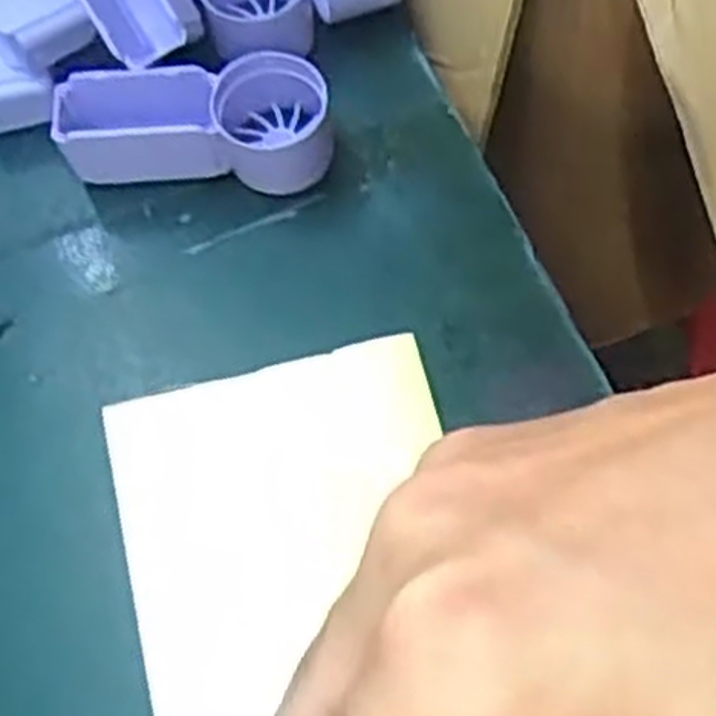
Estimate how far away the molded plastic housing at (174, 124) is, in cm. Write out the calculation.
Opposite edges: (50, 129), (333, 127)
Actual size ≈ 10.0 cm
Size in pixels = sqrt((333 - 50)^2 + (129 - 127)^2) = 283 px
Focal length ≈ 1130 px
Distance = focal length * actual size / size in pixels = 1130 * 10.0 / 283 = 39.9 cm
